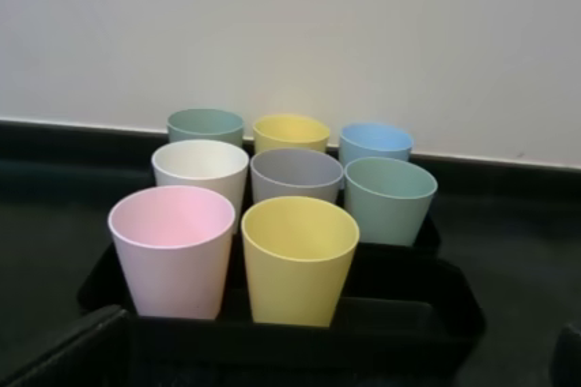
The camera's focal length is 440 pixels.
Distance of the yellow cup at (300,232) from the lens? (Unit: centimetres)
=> 32.0 centimetres
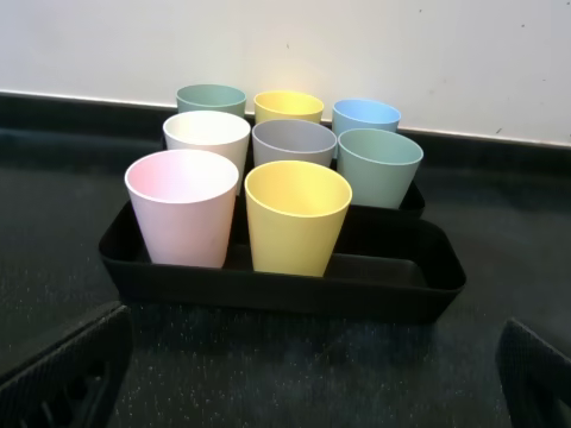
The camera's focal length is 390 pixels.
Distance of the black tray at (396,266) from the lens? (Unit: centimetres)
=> 34.5 centimetres
